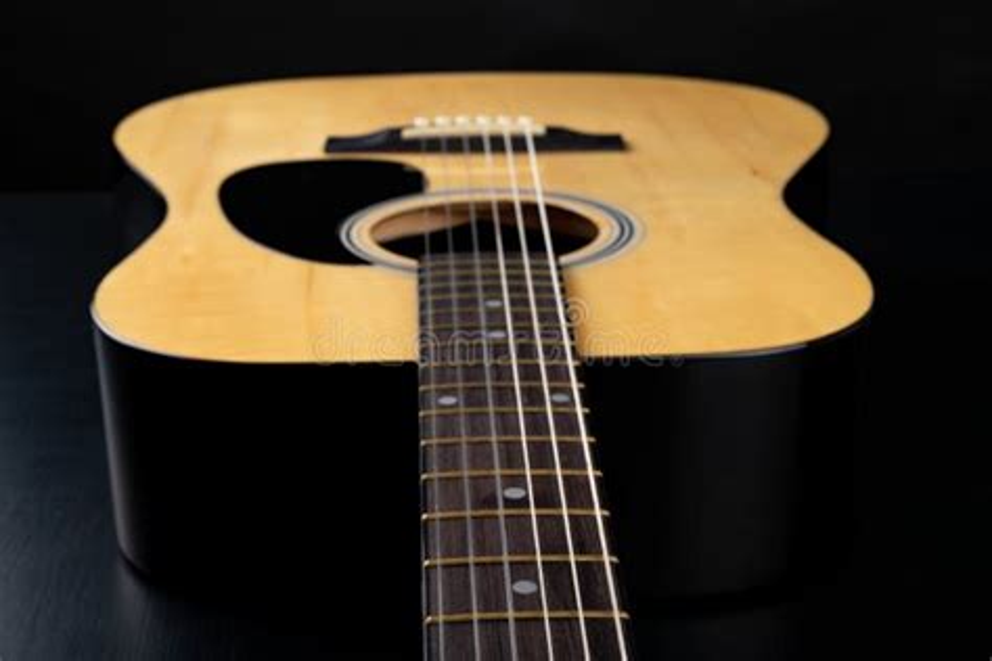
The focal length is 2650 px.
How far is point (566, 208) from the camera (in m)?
1.072
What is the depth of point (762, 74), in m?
1.548
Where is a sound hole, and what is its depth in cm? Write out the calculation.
Location: (482, 229)
Endpoints: (373, 231), (597, 226)
Span in the image = sqrt((597 - 373)^2 + (231 - 226)^2) = 224 px
Actual span ≈ 9.1 cm
Distance = focal length * actual span / span in the image = 2650 * 9.1 / 224 = 107.7 cm
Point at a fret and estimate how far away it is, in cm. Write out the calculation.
Location: (526, 616)
Endpoints: (425, 618), (628, 613)
Span in the image = sqrt((628 - 425)^2 + (618 - 613)^2) = 203 px
Actual span ≈ 5.9 cm
Distance = focal length * actual span / span in the image = 2650 * 5.9 / 203 = 77.0 cm
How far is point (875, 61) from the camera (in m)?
1.548
